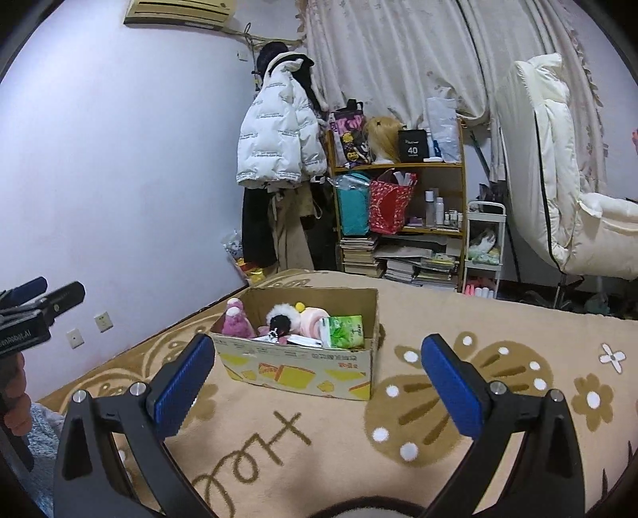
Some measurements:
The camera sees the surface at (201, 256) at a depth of 1.319 meters.
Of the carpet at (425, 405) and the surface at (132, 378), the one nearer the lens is the carpet at (425, 405).
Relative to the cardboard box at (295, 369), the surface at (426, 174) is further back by 0.879 meters.
